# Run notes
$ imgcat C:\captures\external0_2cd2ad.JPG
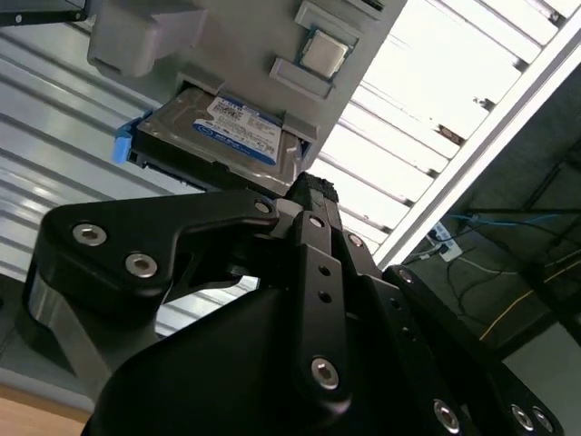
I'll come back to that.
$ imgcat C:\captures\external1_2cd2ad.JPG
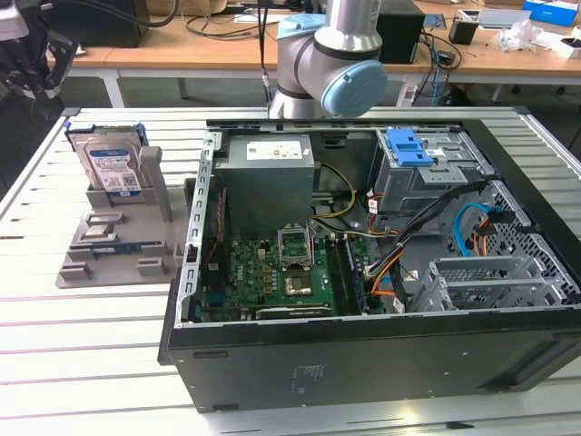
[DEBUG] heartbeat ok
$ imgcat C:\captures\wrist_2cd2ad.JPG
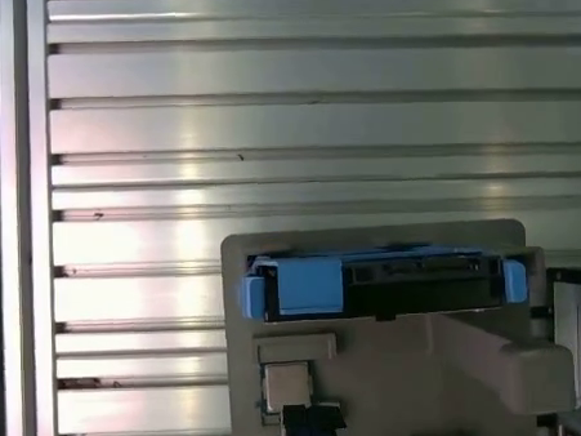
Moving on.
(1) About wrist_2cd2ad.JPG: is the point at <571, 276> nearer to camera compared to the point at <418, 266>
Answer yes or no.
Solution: no
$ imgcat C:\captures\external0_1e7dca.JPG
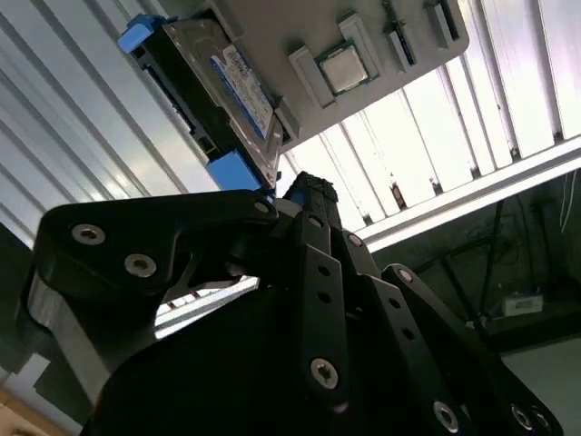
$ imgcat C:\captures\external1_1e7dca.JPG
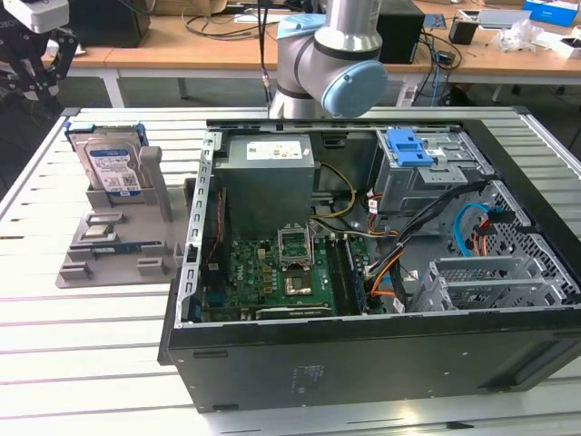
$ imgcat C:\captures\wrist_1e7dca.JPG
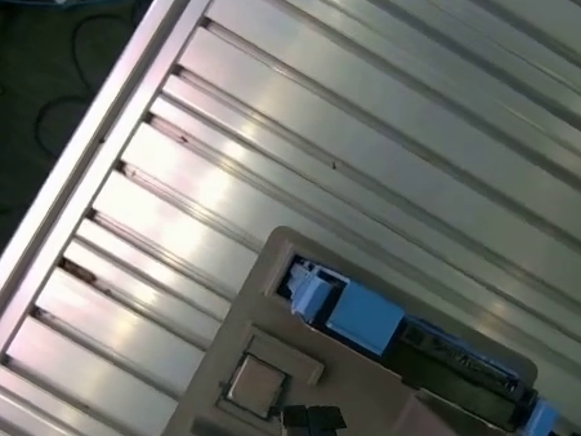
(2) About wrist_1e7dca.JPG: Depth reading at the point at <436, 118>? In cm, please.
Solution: 37.4 cm.
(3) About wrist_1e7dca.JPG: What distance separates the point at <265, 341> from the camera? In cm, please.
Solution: About 34.4 cm.
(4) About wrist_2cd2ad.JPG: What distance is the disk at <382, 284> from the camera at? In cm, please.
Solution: I'd estimate 21.2 cm.
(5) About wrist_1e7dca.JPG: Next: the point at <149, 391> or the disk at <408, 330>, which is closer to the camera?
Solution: the disk at <408, 330>
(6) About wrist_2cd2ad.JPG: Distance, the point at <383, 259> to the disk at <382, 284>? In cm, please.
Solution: Straight line: 1.2 cm.
